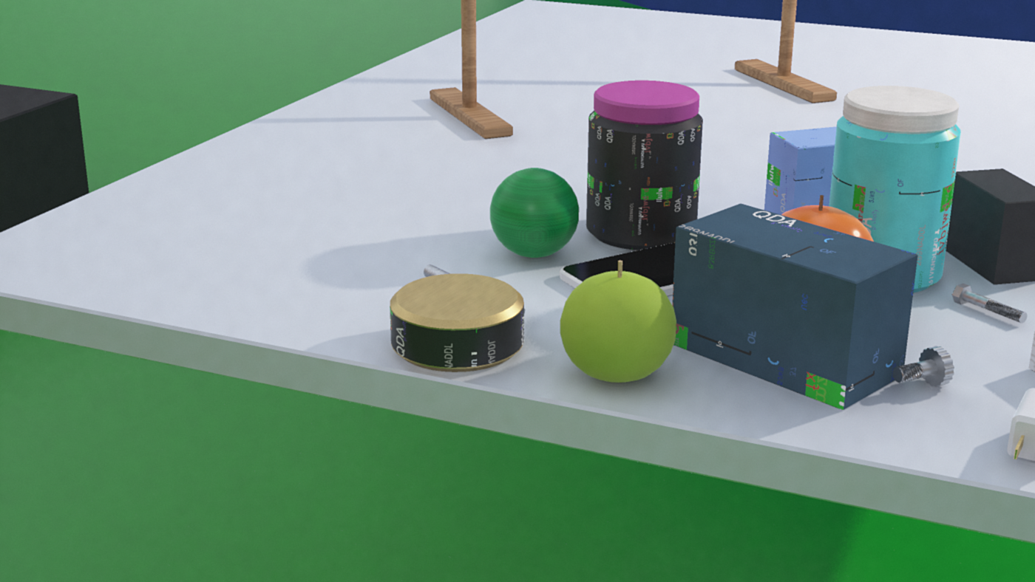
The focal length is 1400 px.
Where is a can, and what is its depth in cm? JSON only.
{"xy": [457, 322], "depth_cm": 84.9}
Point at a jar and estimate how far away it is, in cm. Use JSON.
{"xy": [899, 170], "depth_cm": 94.2}
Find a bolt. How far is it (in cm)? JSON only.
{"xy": [985, 303], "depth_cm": 94.8}
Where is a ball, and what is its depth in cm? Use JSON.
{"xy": [534, 213], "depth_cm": 100.5}
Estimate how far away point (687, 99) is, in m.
1.033
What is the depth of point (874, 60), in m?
1.649
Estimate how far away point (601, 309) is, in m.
0.817
